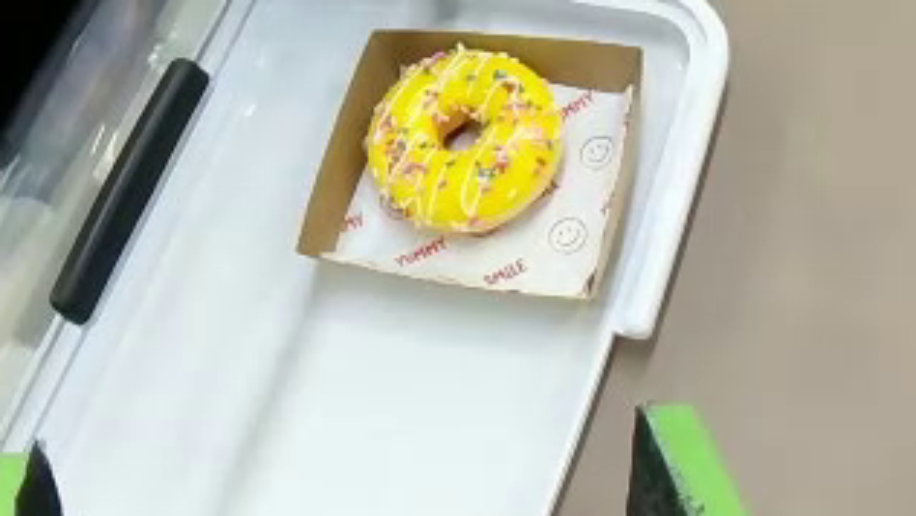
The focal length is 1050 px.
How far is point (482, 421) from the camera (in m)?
0.445
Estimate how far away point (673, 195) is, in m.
0.445
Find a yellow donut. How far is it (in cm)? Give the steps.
Pixel: (479, 186)
Edge pixels: (366, 139), (560, 139)
Apparent size = 560 - 366 = 194 px
True size ≈ 9.2 cm
Depth = focal length · true size / apparent size = 1050 · 9.2 / 194 = 49.8 cm
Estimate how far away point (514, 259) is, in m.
0.478
